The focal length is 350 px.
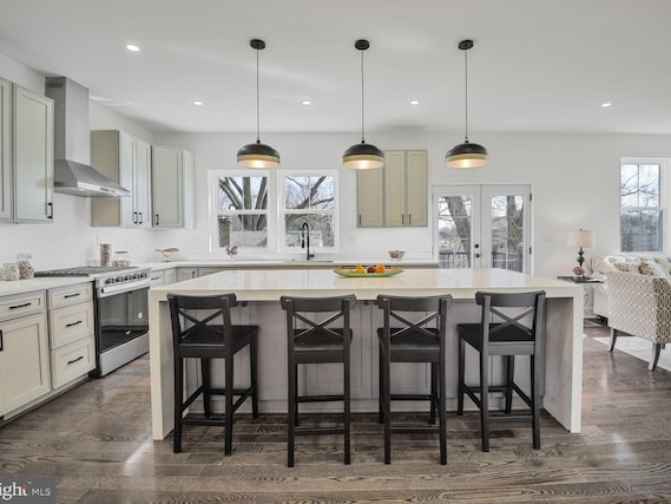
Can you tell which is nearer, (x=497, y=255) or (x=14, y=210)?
(x=14, y=210)

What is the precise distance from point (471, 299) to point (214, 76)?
3.07 meters

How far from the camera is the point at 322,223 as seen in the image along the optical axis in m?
5.31

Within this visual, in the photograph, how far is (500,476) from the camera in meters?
1.81

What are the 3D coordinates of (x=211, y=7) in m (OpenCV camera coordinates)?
(-0.83, -1.65, 2.43)

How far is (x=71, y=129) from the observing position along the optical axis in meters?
3.58

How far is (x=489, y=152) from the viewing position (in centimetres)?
514

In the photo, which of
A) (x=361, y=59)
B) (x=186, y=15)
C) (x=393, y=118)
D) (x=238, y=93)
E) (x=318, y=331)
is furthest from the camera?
(x=393, y=118)

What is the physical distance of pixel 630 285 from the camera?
333cm

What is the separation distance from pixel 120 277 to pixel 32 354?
3.28 ft

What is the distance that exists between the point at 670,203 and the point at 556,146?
2099mm

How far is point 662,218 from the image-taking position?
5361 mm

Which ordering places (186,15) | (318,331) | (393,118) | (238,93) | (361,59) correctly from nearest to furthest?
(318,331)
(186,15)
(361,59)
(238,93)
(393,118)

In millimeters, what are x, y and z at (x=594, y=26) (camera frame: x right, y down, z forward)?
(1940, -1683, 2550)

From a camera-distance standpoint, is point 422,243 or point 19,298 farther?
point 422,243

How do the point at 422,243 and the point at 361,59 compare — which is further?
the point at 422,243

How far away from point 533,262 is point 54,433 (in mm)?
5645

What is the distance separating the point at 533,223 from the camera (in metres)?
5.19

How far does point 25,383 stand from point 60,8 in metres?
2.59

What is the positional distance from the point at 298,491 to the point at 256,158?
7.26 ft

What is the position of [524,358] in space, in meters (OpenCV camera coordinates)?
(1.37, 0.77, 2.49)

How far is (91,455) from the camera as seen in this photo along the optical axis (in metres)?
2.14

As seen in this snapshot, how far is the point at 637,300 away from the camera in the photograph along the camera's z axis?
3.26 m
